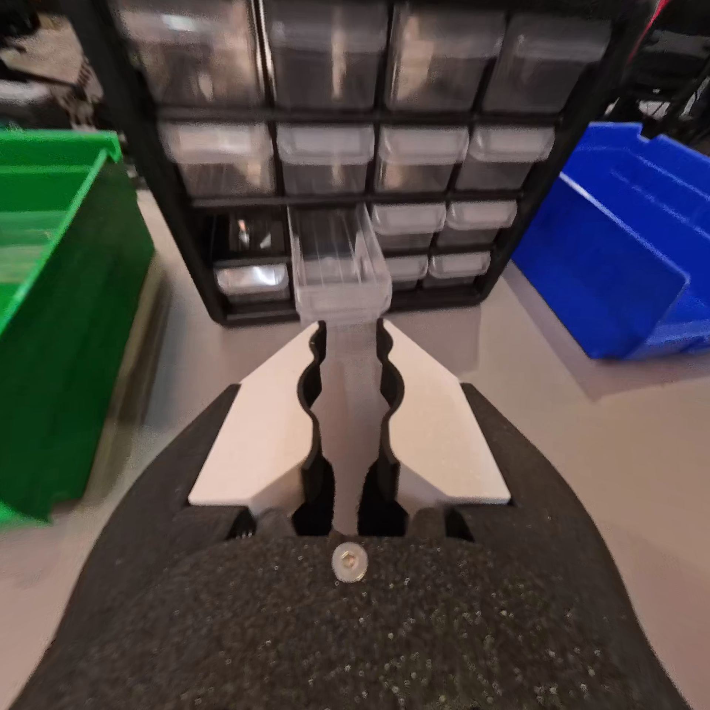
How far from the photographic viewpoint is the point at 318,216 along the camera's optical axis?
208 mm

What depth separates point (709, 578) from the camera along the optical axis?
18.4 centimetres

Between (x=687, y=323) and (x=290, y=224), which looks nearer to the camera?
(x=290, y=224)

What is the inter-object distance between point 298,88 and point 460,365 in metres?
0.22

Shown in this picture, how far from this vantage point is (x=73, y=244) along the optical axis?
0.19m

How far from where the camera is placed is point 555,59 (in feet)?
0.53

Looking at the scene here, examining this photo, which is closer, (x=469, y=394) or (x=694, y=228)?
(x=469, y=394)

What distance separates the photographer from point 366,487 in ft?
0.66

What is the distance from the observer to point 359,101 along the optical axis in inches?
6.44

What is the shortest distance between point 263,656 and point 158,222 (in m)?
0.44

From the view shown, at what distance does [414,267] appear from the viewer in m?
0.26

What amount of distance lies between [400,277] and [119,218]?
24.3 cm

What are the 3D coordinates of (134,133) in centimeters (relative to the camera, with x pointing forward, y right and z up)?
(14.6, -10.8, 10.9)

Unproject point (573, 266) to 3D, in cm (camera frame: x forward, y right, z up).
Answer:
(28.0, 20.5, 8.3)

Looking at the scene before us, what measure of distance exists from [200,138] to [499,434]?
0.647 feet

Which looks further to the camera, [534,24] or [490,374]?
[490,374]

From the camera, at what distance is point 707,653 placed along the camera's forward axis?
0.16 meters

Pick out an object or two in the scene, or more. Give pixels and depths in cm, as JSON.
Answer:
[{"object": "green bin", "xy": [57, 307], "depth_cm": 17.0}, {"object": "grey table", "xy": [576, 442], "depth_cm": 23.1}, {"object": "black cabinet", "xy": [442, 297], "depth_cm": 29.0}, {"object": "blue bin", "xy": [614, 269], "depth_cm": 24.2}]
